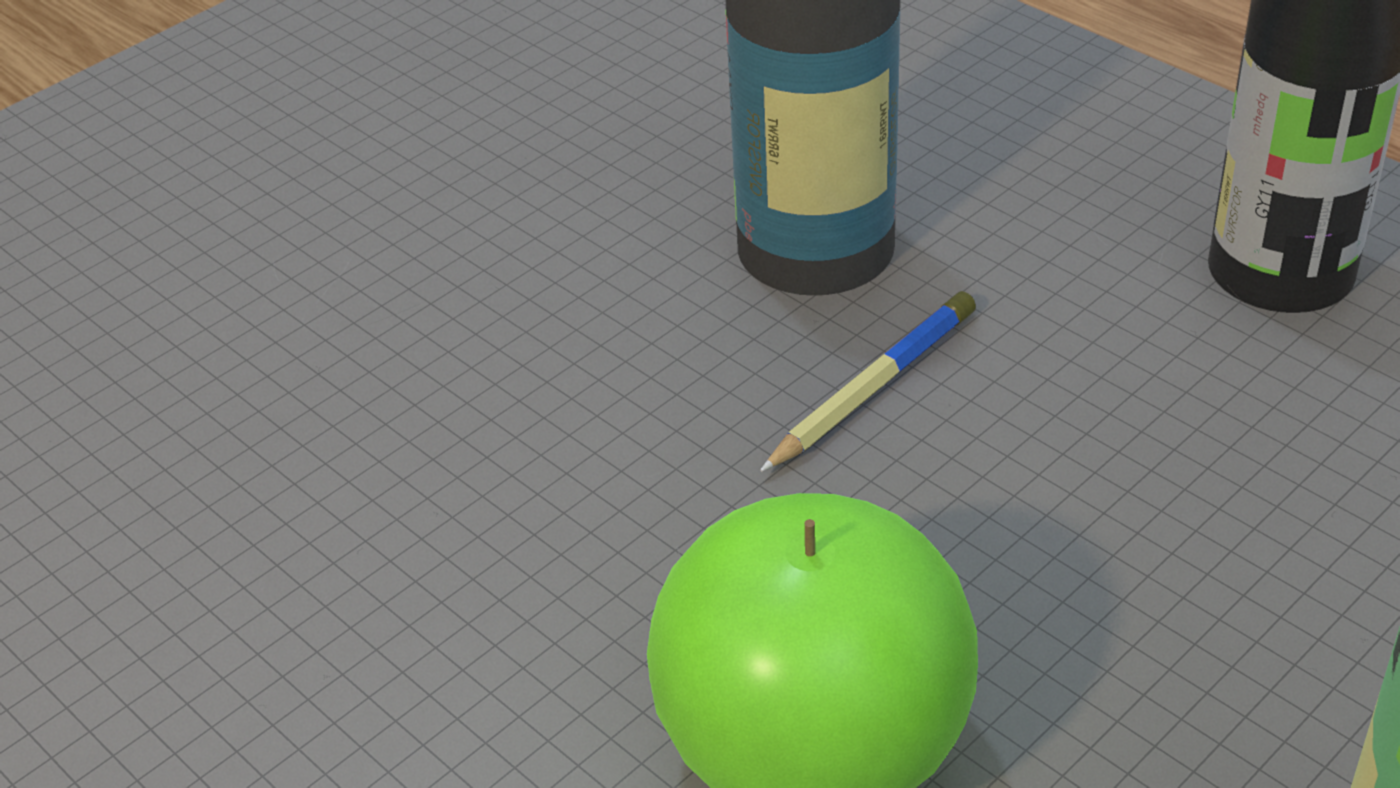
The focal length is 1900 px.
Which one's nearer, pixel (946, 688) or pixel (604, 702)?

Pixel (946, 688).

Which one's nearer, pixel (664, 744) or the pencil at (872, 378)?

Pixel (664, 744).

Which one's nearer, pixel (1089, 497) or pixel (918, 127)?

Pixel (1089, 497).

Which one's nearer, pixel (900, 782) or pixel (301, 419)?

Pixel (900, 782).

